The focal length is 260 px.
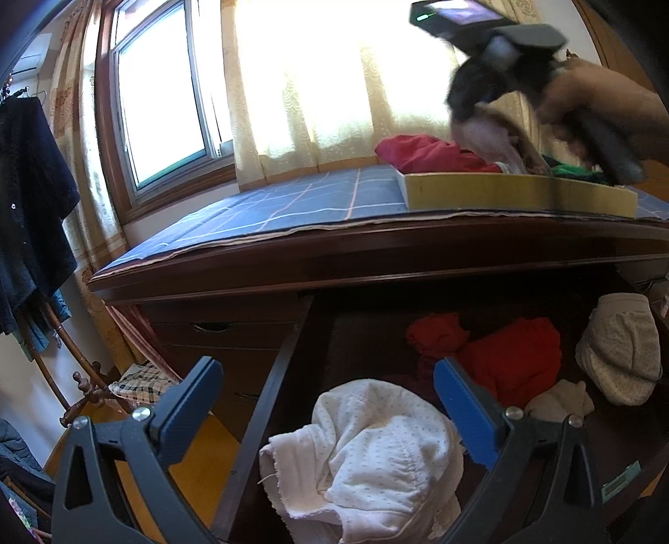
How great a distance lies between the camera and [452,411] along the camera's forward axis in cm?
8.3

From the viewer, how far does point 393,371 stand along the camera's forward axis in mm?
245

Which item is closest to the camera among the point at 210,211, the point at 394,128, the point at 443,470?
the point at 443,470

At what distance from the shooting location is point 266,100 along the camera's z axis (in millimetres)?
596

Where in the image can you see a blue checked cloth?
(292, 204)

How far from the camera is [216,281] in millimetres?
249

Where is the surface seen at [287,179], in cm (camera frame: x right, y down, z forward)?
(-12.3, -33.3, 74.5)

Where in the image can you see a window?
(167, 92)

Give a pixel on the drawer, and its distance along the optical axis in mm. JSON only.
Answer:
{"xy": [288, 355], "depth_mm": 186}

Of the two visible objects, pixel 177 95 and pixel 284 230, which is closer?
pixel 284 230

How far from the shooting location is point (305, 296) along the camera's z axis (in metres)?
0.257

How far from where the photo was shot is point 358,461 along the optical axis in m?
0.103

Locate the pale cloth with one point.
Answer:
(489, 137)

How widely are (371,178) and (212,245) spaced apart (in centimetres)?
32.1

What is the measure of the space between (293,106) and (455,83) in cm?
61.4

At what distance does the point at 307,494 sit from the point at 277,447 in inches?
1.35

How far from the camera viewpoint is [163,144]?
0.843 metres

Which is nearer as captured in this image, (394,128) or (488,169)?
(488,169)

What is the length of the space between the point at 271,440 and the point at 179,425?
0.231 feet

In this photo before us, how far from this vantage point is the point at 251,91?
22.80 inches

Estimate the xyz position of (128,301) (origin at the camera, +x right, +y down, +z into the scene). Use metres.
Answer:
(-0.304, 0.024, 0.304)

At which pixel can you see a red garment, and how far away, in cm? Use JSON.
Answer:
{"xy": [510, 355], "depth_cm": 17.6}
